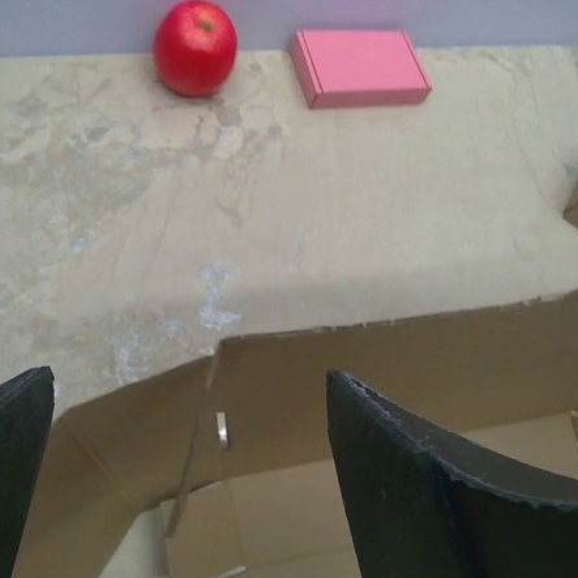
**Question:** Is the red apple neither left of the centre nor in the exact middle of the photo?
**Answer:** no

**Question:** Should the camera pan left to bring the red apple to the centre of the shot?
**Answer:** yes

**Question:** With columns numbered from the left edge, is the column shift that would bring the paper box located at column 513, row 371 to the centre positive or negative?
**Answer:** negative

